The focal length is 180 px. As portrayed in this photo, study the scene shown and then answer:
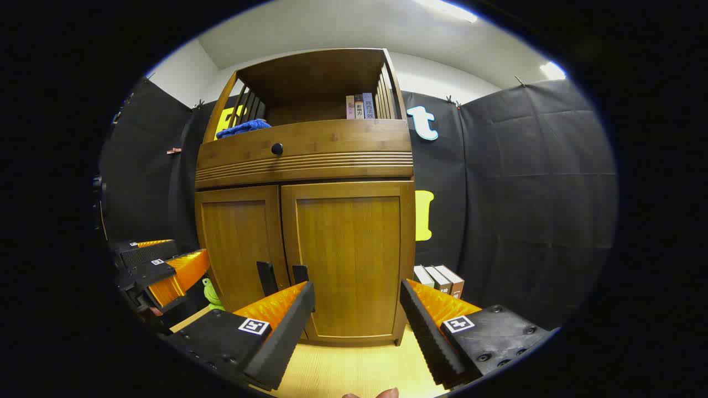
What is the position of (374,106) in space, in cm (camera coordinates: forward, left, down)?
(62.5, -7.8, -45.4)

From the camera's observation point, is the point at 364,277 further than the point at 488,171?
No

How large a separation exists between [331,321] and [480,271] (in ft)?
2.96

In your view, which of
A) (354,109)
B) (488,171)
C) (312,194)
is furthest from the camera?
(488,171)

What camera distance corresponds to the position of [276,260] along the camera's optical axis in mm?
347

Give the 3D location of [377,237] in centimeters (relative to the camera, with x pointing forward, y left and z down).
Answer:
(34.9, -4.5, 8.0)

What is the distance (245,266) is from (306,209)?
0.767 ft

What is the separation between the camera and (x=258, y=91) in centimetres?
55.2

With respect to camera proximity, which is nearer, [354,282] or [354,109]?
[354,282]

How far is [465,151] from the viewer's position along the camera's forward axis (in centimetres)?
93.8

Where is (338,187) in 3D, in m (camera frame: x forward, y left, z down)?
(0.345, 0.032, -0.036)

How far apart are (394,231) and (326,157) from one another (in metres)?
0.22

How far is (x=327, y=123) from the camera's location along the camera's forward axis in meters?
0.35

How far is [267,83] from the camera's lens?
51.3 centimetres

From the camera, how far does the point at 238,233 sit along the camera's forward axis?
0.34 m

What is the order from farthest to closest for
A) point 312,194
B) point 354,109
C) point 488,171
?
point 488,171, point 354,109, point 312,194

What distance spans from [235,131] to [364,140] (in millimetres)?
366

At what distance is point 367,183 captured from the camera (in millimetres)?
345

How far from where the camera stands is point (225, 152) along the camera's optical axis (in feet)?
1.10

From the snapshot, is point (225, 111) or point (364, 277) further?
point (225, 111)

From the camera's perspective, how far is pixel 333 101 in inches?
27.61

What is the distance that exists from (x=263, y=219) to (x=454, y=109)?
4.376 ft

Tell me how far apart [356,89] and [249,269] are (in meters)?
0.85
